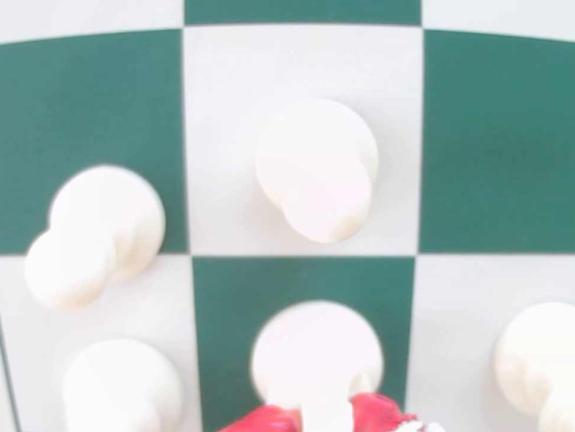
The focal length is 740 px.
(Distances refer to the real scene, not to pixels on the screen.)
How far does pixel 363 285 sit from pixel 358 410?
0.022 metres

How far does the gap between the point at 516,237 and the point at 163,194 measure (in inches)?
2.30

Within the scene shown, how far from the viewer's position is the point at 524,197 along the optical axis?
11.6cm

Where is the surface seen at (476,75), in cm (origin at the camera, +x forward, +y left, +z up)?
(11.1, -3.0, 2.3)

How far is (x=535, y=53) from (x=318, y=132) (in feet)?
0.126

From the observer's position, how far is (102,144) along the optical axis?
0.114 meters

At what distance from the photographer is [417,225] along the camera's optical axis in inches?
4.62

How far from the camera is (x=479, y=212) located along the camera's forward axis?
0.117 metres

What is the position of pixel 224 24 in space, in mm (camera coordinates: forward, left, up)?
(109, 9, 30)

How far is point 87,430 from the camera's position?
0.112m

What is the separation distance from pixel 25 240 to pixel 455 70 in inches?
2.99

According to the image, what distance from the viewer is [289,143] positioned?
0.344 ft

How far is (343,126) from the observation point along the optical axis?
10.7cm

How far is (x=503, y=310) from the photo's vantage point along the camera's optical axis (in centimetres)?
12.2

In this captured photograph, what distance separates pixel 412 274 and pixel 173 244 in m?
0.039

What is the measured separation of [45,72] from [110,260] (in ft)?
0.122

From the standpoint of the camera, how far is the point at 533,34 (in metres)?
0.109

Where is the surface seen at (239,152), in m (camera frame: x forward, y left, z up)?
(0.114, 0.007, 0.010)
